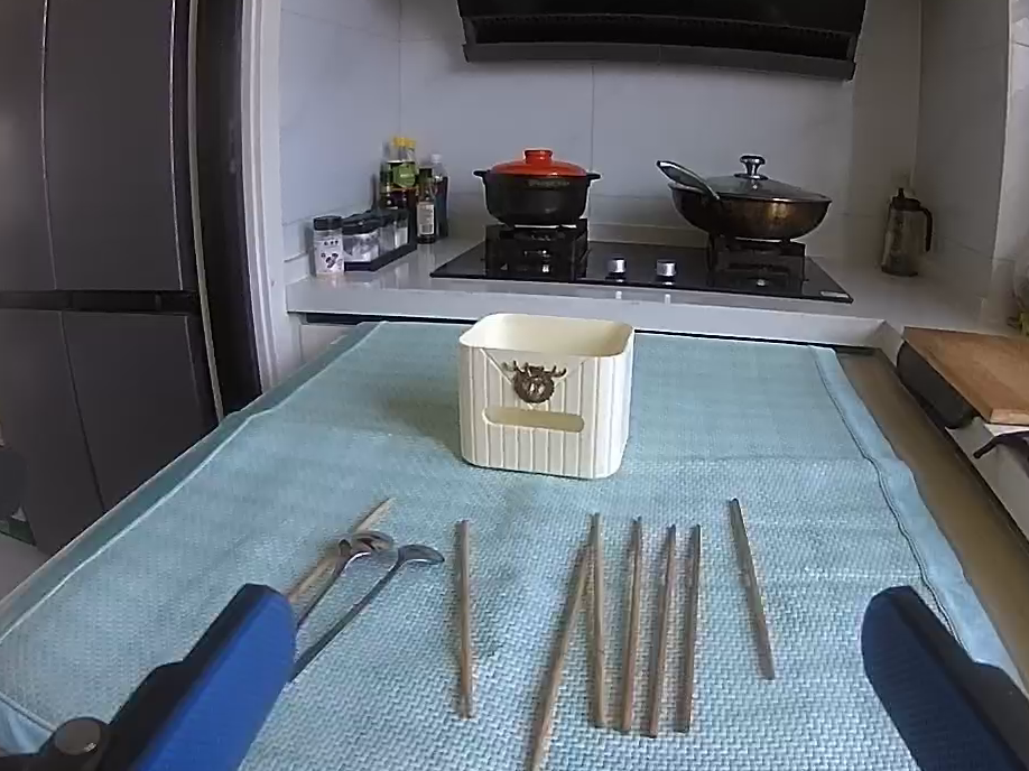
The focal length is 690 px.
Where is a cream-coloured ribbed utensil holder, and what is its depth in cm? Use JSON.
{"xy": [545, 410], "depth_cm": 65.4}
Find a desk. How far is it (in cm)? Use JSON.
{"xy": [161, 584], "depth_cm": 47.1}
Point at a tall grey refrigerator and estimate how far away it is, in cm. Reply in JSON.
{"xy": [83, 147], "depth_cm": 107.6}
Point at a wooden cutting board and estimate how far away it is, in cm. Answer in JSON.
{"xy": [1013, 377], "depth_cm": 73.4}
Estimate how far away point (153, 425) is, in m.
1.258
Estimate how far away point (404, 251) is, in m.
1.432
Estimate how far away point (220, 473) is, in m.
0.650
